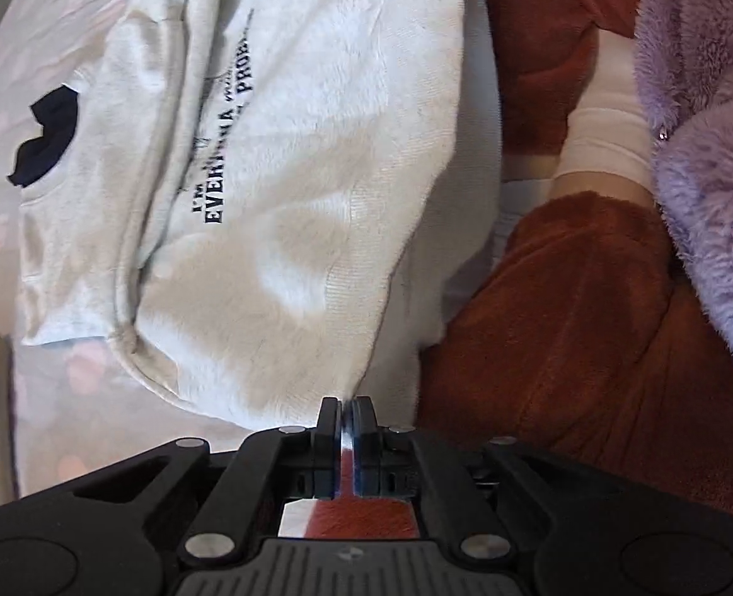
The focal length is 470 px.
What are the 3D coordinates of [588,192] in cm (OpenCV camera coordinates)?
(10.5, -4.9, 20.0)

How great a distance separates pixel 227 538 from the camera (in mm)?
60

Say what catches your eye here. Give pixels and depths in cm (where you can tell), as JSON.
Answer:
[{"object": "light grey sweatshirt", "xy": [309, 153]}, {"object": "bed", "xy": [51, 368], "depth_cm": 47.2}]

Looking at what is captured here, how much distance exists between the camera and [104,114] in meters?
0.47

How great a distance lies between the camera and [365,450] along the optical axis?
10.4cm

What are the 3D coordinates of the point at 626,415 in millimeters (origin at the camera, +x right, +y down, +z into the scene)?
(100, 45, 157)

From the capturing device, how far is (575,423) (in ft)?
0.50

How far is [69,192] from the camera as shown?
47.5 cm

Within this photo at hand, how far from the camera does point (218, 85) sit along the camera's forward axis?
40.9cm

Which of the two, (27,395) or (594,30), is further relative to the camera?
(27,395)

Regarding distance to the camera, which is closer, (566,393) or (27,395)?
(566,393)

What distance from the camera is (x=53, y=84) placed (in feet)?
1.93

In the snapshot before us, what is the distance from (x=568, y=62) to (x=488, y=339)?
18.8 cm

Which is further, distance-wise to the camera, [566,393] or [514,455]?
[566,393]

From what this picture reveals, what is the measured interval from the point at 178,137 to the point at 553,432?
419mm

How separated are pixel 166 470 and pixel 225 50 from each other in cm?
44.8

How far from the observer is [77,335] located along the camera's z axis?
17.38 inches

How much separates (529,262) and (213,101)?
1.162ft
